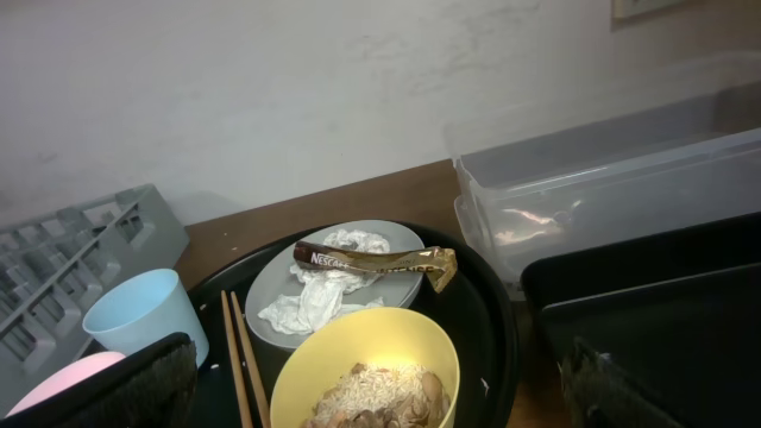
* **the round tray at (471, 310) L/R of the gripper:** Right
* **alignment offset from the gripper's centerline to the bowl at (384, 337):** Right: 4 mm; down: 117 mm
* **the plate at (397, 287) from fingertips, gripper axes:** Right: 18 mm; down: 150 mm; forward: 240 mm
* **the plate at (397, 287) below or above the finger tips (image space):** Above
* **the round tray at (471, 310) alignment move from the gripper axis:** Right: 78 mm; down: 138 mm
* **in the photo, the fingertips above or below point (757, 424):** Above
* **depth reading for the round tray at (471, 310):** 323 mm
